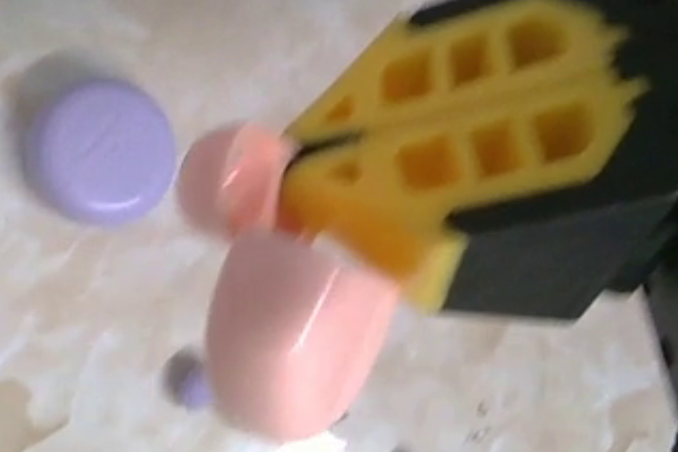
Would you mind estimating how wide the closed lilac case at (99, 148) is?
1: 3.0 cm
2: 4.7 cm
2
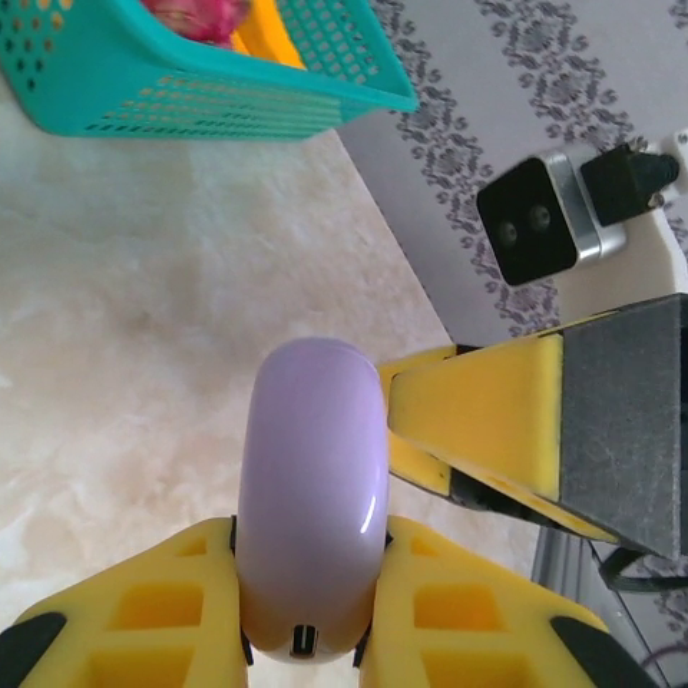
Would you mind estimating how wide the rounded lilac charging case at (311, 502) is?
1.9 cm
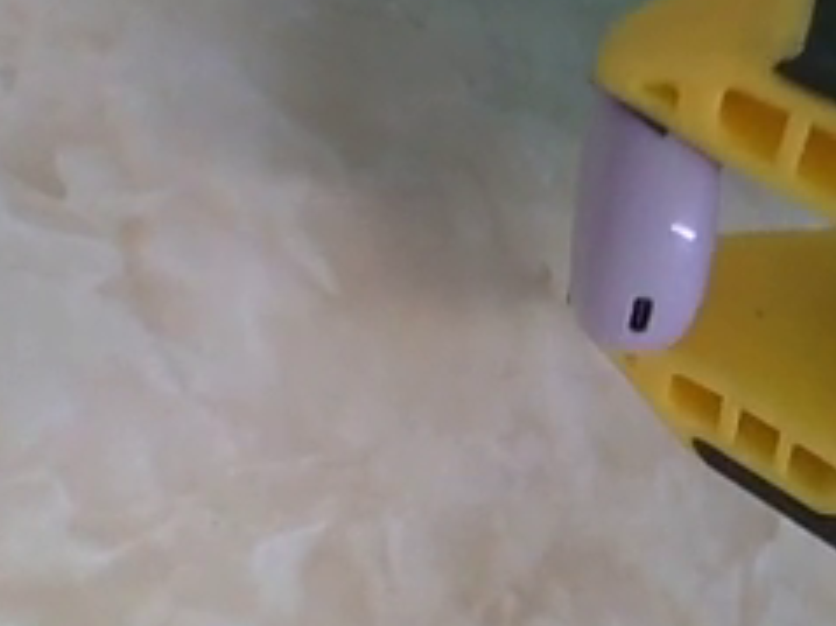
Would you mind estimating how wide the lilac case at (641, 229) is?
2.1 cm
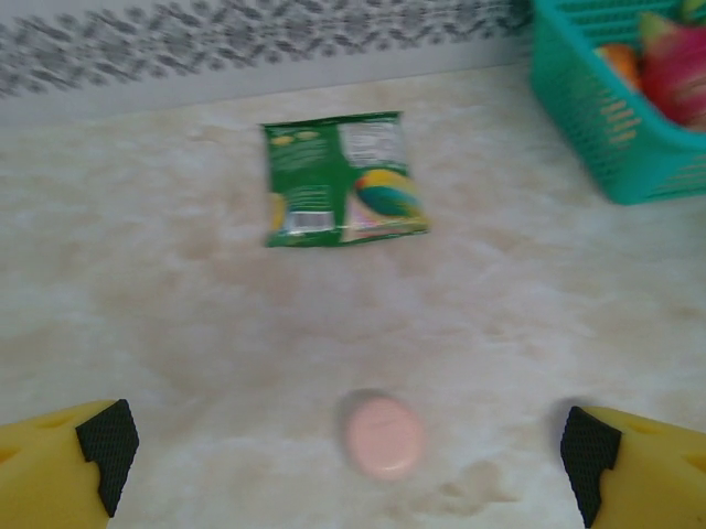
Would you mind estimating how wide the pink case at (382, 436) is?
1: 4.7 cm
2: 19.3 cm
3: 9.5 cm
1
